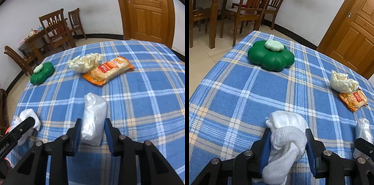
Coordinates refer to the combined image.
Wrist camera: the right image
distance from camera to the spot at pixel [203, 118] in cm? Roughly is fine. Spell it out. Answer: Eleven centimetres.
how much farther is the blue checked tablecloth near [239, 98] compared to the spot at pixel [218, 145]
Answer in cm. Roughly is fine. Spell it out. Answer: Five centimetres.
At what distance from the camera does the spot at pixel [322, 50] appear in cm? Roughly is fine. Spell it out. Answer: One hundred eighty centimetres.
